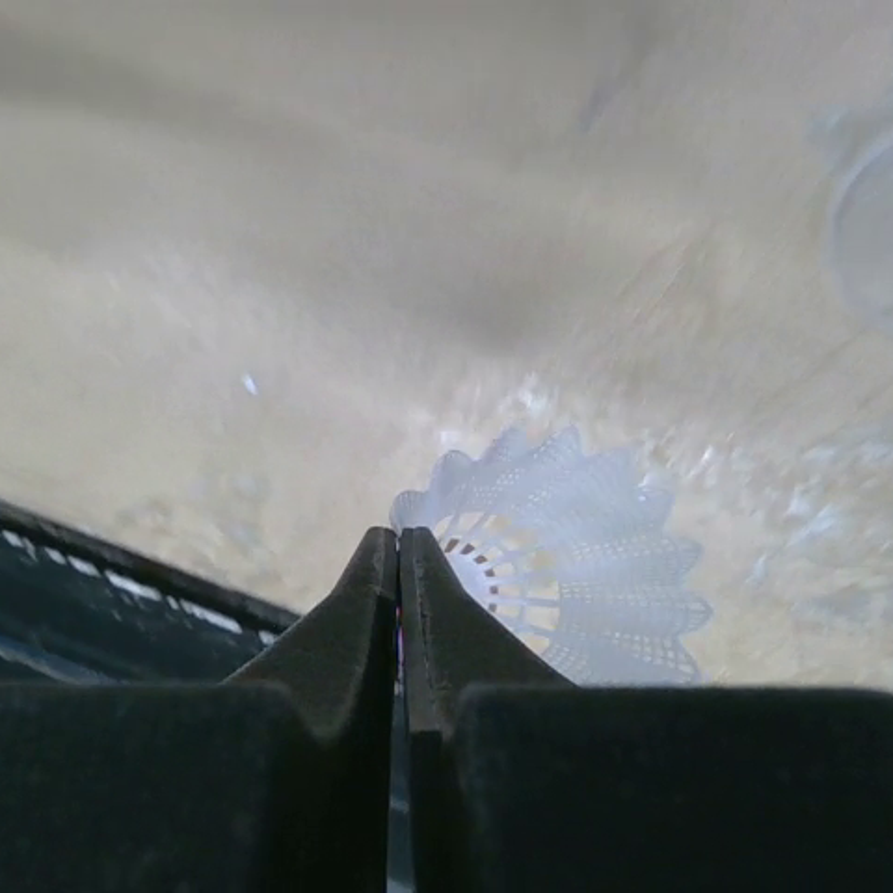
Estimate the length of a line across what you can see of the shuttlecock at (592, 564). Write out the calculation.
True size: about 11.6 cm
Opposite edges: (477, 460), (684, 647)
Size in the image = sqrt((684 - 477)^2 + (647 - 460)^2) = 279 px
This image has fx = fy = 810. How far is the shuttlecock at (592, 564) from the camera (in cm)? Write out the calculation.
Depth = focal length * true size / size in the image = 810 * 11.6 / 279 = 33.7 cm
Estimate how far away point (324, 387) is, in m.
0.317
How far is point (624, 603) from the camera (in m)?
0.328
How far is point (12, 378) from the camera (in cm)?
34.1
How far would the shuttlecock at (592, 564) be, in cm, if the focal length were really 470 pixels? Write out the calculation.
Depth = focal length * true size / size in the image = 470 * 11.6 / 279 = 19.5 cm
